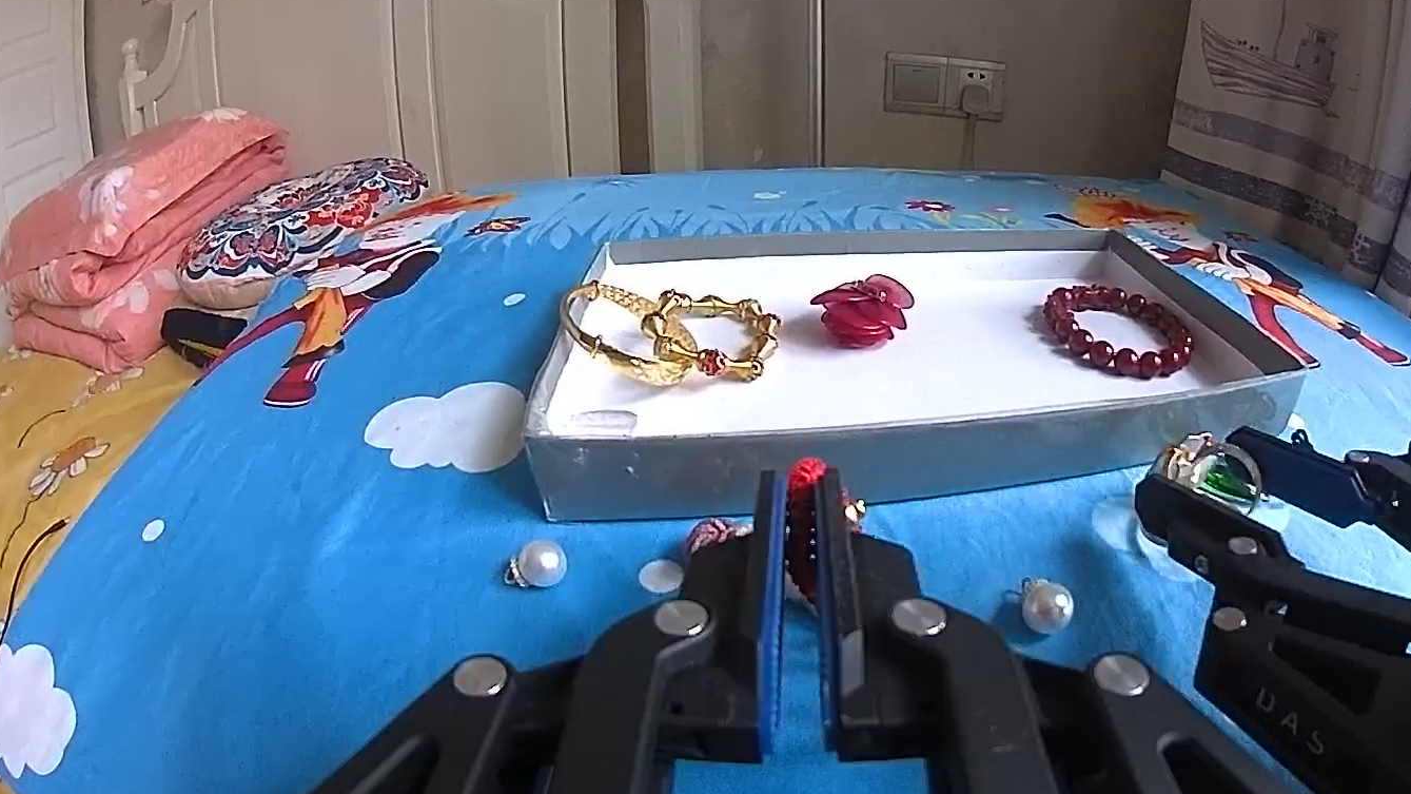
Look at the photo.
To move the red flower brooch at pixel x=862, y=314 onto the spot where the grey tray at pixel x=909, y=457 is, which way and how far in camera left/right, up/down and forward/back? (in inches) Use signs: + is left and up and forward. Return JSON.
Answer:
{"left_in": -0.2, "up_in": -1.7, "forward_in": -3.4}
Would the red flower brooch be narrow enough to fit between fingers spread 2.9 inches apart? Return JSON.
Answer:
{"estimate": true}
